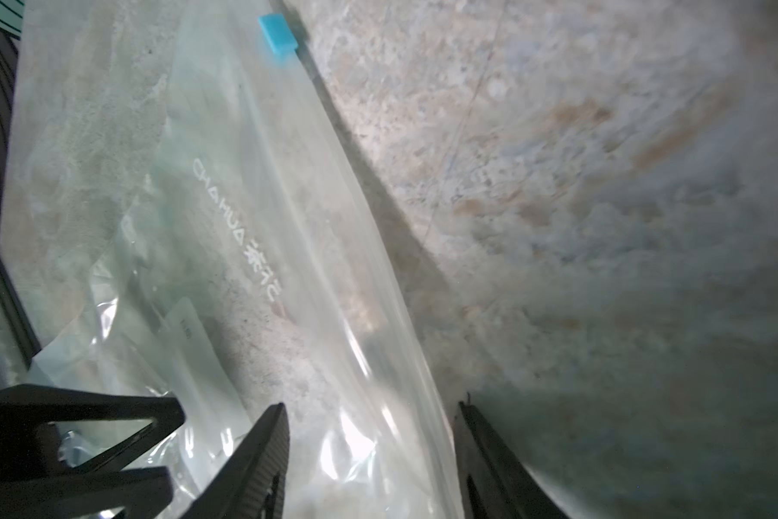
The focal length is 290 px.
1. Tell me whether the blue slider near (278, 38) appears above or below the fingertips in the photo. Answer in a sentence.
In the photo, the blue slider near (278, 38) is above the fingertips.
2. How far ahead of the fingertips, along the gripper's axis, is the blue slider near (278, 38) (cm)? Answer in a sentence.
The gripper's remaining advance to be level with the blue slider near (278, 38) is 5.8 centimetres.
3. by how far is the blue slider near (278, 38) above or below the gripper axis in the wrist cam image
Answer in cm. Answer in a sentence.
Looking through the wrist camera, the vertical separation between the gripper's forward line and the blue slider near (278, 38) is 10.6 centimetres up.
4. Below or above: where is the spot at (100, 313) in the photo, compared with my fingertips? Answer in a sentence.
In the photo, the spot at (100, 313) is above the fingertips.
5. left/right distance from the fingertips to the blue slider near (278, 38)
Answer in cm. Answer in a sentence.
Lining my fingers up with the blue slider near (278, 38) takes a sideways move of 3.4 centimetres to the left.
